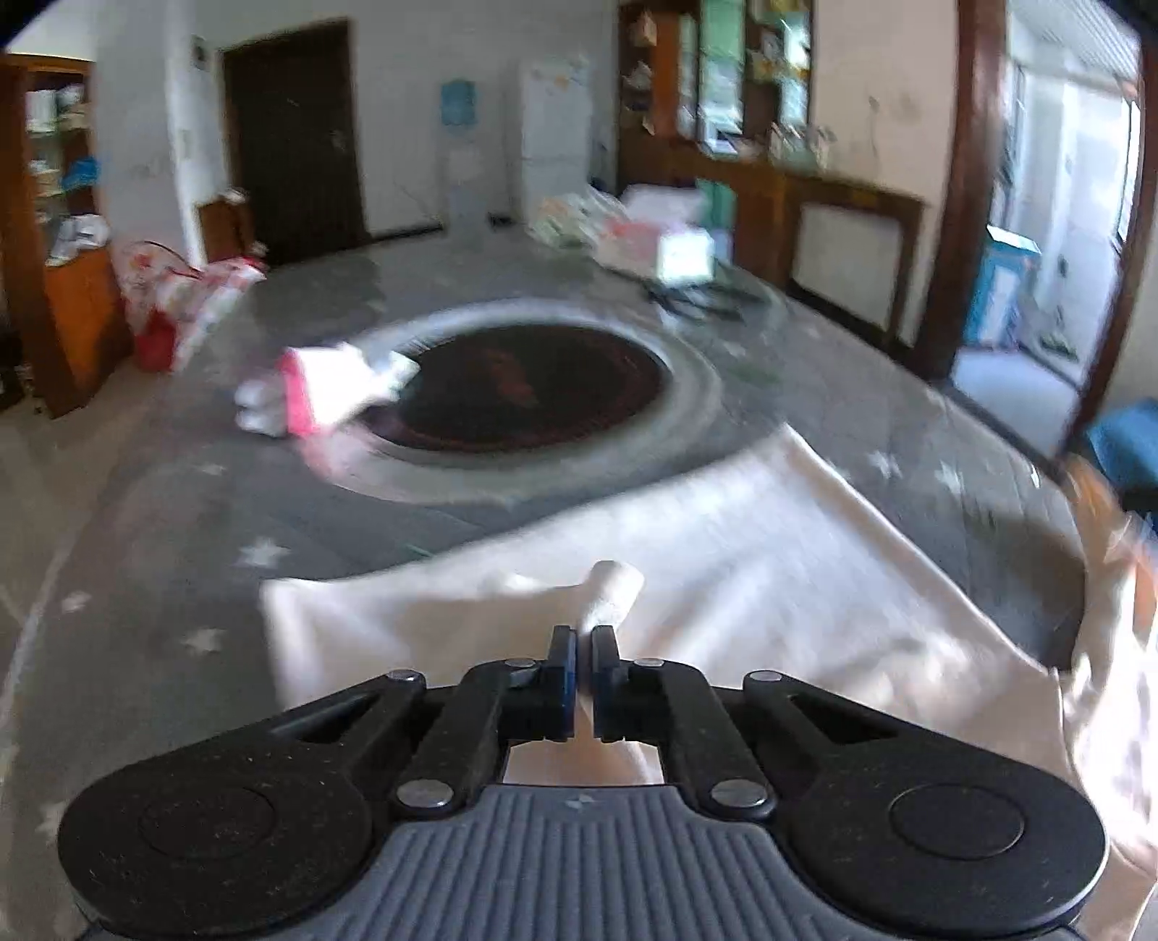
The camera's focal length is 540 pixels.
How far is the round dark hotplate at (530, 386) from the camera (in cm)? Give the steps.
Real span ≈ 20.2 cm
Opposite edges: (398, 401), (667, 371)
Apparent span = √((667 − 398)² + (401 − 371)²) = 271 px
Depth = focal length × real span ÷ apparent span = 540 × 20.2 ÷ 271 = 40.3 cm
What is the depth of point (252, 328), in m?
0.531
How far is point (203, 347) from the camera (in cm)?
50.2
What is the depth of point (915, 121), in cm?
138.5
